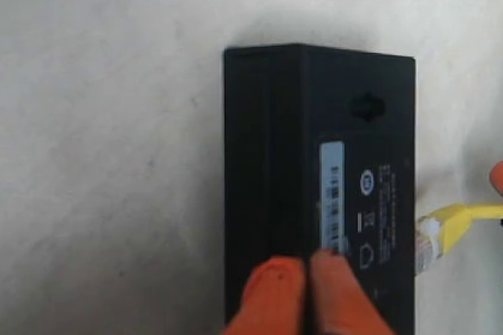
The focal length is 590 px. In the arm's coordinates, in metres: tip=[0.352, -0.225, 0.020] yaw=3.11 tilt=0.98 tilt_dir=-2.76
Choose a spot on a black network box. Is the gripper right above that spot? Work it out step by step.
Black network box: at (318, 163)
Spot straight below the gripper: (214, 272)
Offset right in the picture ≈ 0.004 m
Offset up in the picture ≈ 0.025 m
Picture right, in the arm's axes = (cos(yaw), sin(yaw)) = (cos(3.11), sin(3.11)) = (-1.000, 0.032)
Picture up, in the arm's axes = (-sin(yaw), cos(yaw)) = (-0.032, -1.000)
Move = offset right × picture right + offset up × picture up = 0.004 × (-1.000, 0.032) + 0.025 × (-0.032, -1.000) = (-0.005, -0.025) m
New position = tip + move = (0.352, -0.225) + (-0.005, -0.025) = (0.347, -0.250) m
Distance to move = √((-0.005)² + (-0.025)²) = 0.025 m
Lined up (within 0.02 m)? 0.025 ≥ 0.02, so no
